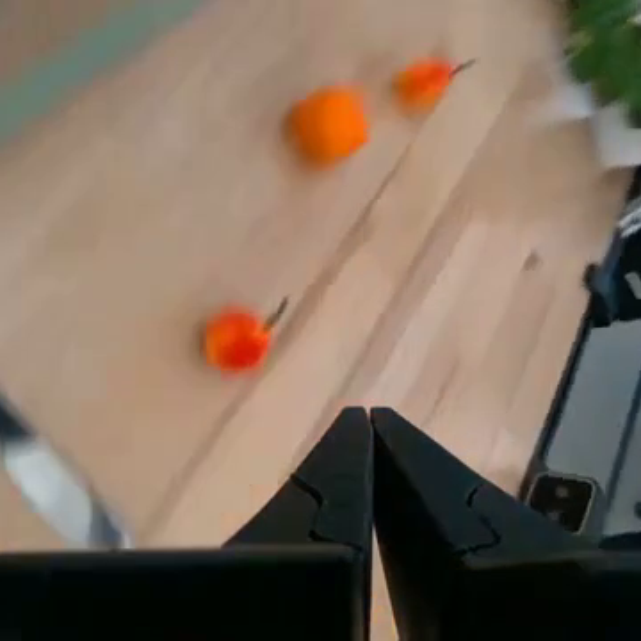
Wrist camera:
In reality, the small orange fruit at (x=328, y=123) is 4.1cm wide.
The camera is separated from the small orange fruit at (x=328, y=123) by 29.9cm.
